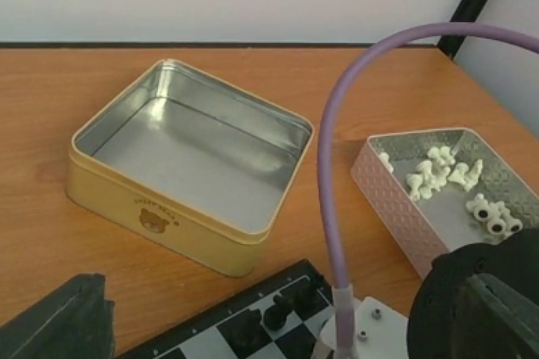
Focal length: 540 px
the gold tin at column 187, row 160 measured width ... 7.7 in
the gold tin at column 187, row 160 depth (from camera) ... 21.5 in
